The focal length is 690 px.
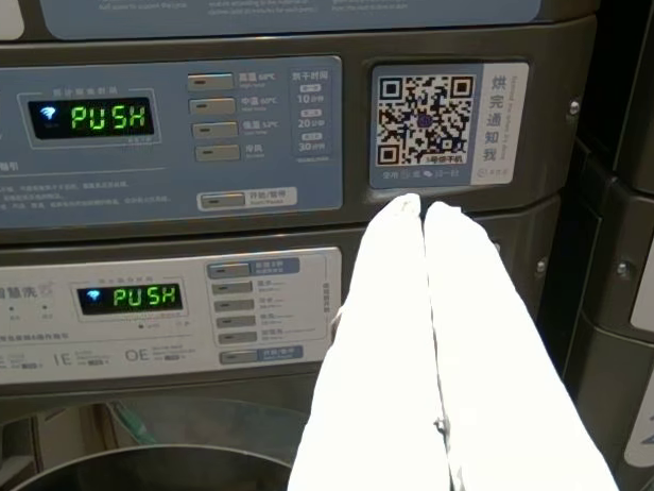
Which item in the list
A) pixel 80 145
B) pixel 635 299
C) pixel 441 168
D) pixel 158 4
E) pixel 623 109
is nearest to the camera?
pixel 158 4

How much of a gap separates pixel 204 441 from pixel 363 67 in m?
0.348

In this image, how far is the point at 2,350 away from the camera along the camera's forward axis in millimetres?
514

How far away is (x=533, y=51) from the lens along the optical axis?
432 millimetres

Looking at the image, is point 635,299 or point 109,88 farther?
point 635,299

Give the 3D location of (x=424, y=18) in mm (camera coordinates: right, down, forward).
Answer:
(57, -132, 411)

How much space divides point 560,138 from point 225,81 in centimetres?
23.0

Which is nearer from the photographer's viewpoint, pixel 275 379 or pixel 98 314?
pixel 98 314

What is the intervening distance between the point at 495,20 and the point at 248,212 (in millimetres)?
194

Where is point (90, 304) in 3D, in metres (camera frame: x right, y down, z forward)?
(-0.164, 0.042, 0.495)

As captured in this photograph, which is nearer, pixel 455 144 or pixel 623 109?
pixel 455 144

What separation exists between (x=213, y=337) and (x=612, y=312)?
32.7 centimetres

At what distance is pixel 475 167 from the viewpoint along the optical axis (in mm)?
471

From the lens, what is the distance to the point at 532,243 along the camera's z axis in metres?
0.523

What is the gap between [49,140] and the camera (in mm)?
427

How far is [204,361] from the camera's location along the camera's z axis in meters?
0.530

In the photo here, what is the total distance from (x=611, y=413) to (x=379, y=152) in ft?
1.156

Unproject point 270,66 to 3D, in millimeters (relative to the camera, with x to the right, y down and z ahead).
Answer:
(-32, -104, 414)

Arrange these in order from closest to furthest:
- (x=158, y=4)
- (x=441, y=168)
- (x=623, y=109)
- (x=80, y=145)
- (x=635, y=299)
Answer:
(x=158, y=4)
(x=80, y=145)
(x=441, y=168)
(x=623, y=109)
(x=635, y=299)

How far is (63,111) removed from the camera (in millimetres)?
419

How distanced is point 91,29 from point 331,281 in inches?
8.87

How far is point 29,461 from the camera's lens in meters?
0.597

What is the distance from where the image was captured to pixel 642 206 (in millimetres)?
518
